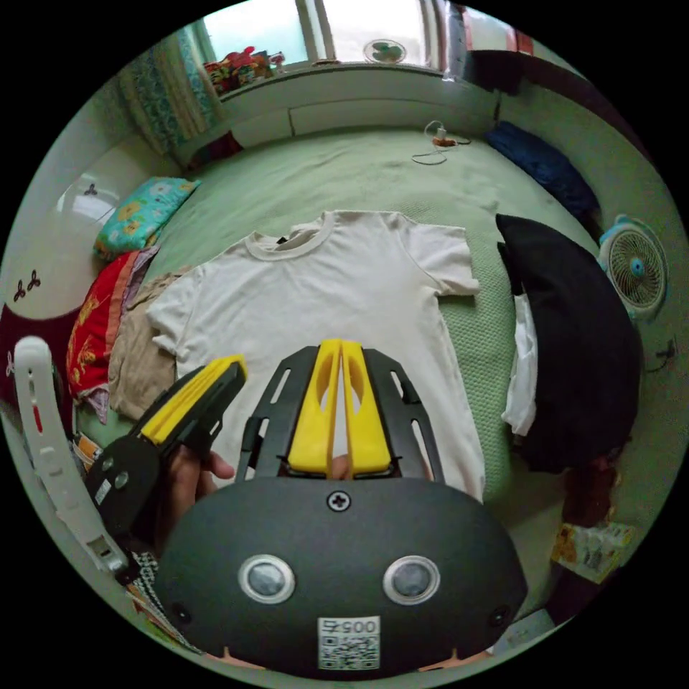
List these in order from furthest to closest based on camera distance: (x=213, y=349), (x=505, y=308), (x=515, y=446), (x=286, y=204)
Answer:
1. (x=286, y=204)
2. (x=213, y=349)
3. (x=505, y=308)
4. (x=515, y=446)

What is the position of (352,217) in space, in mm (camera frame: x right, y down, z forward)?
(10, -295, 394)

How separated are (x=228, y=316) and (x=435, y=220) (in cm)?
50.4

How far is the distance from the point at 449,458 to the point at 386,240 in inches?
16.05

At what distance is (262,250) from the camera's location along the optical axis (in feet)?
1.29

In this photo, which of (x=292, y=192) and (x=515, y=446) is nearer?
(x=515, y=446)

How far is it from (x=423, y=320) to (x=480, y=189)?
587 mm

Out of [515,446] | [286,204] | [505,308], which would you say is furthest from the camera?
[286,204]

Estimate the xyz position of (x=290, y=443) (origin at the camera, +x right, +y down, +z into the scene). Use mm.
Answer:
(-20, 33, 65)

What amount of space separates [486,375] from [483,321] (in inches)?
3.67

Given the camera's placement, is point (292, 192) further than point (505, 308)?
Yes

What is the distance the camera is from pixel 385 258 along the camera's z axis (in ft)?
1.18

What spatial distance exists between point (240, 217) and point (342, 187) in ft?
1.05

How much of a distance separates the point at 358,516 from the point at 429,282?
0.35 metres

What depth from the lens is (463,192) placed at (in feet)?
1.43

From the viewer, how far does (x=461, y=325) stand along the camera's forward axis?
0.30 m

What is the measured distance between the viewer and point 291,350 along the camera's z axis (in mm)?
328

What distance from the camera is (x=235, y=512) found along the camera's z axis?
0.04m

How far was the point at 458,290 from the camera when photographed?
303 millimetres

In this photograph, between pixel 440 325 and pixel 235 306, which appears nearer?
pixel 440 325

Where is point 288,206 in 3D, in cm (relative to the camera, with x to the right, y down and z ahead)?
(-16.4, -40.0, 46.7)

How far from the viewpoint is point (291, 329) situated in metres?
0.34

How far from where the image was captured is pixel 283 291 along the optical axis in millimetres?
363
